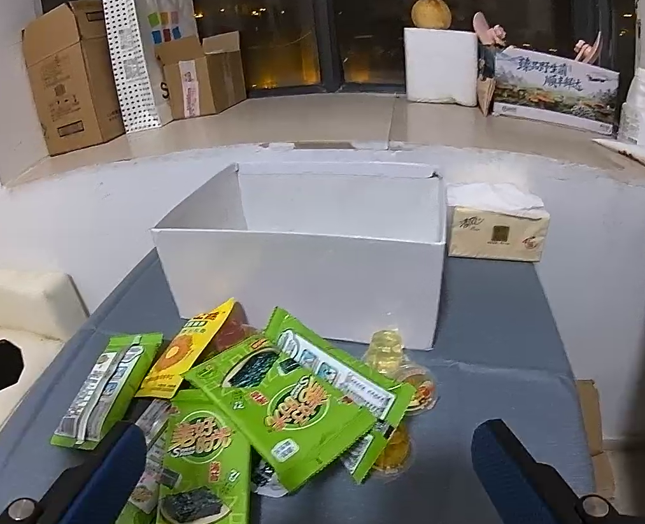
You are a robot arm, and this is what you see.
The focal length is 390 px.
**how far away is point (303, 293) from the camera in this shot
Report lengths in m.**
0.367

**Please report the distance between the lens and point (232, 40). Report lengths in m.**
0.972

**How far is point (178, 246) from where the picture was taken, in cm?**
37.4

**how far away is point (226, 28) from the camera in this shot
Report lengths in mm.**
989

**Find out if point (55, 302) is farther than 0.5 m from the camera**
yep

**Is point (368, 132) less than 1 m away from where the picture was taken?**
yep

